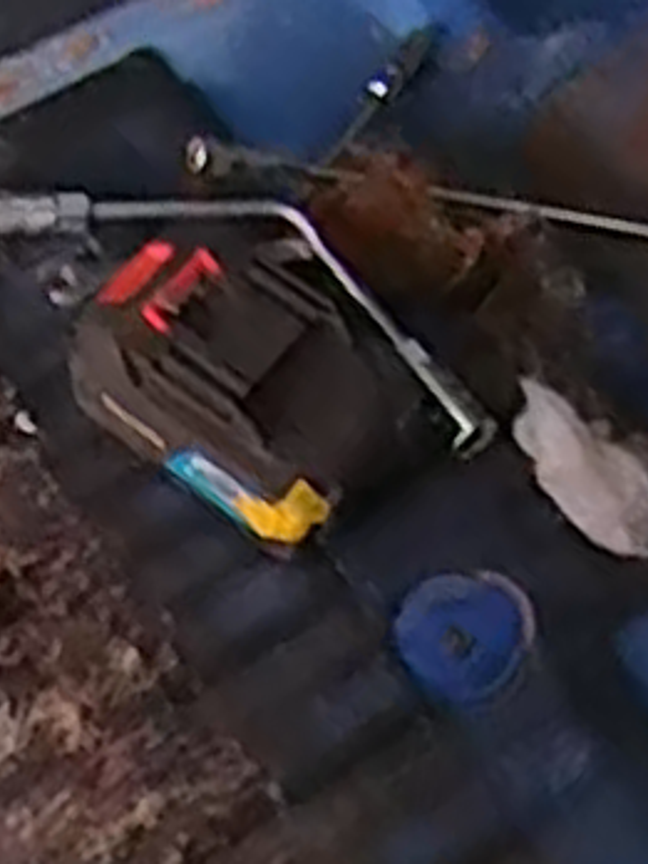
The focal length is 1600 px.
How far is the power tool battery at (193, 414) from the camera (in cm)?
59.0
